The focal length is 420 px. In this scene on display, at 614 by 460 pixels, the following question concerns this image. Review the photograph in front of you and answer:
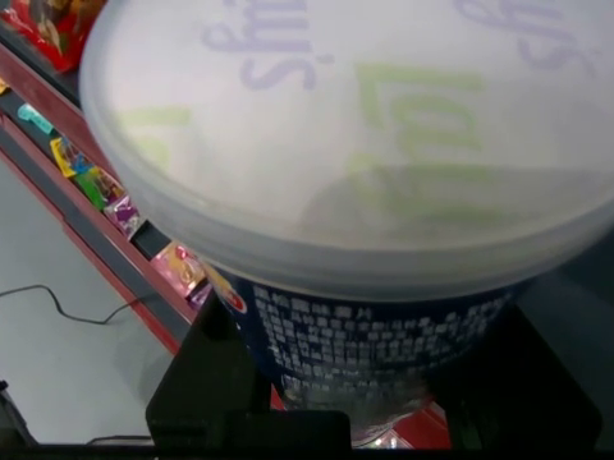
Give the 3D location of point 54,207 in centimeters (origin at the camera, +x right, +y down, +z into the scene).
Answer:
(-83.6, -7.4, 139.8)

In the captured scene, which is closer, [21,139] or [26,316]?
[21,139]

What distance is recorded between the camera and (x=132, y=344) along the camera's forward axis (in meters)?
1.227

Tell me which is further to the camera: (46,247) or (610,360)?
(46,247)

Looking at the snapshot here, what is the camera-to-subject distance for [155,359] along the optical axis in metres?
1.197

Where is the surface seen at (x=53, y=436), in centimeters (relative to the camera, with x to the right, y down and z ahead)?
(-67.4, 54.9, 112.1)

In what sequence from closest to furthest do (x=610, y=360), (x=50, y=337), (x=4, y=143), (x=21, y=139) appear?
(x=610, y=360)
(x=21, y=139)
(x=50, y=337)
(x=4, y=143)

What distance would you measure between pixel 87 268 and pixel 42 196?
32.5 centimetres

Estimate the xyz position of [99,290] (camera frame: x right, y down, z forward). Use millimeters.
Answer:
(-648, 190, 1318)

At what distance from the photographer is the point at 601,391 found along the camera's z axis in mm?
259

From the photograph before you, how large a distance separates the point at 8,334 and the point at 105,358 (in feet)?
1.072

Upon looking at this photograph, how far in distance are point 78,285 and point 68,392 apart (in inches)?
12.75

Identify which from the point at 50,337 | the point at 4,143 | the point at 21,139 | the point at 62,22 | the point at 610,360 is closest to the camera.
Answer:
the point at 610,360

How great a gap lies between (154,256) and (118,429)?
60.5cm

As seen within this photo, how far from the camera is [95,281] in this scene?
4.377 ft

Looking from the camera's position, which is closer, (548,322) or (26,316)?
(548,322)

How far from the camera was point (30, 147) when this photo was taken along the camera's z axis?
39.92 inches

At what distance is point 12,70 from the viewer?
0.492m

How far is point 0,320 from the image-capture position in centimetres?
129.6

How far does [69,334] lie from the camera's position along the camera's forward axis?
4.138 feet

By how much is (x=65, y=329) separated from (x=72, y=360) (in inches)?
4.16

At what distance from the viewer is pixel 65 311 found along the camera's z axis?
4.252 feet

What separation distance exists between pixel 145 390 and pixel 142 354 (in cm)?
10.0
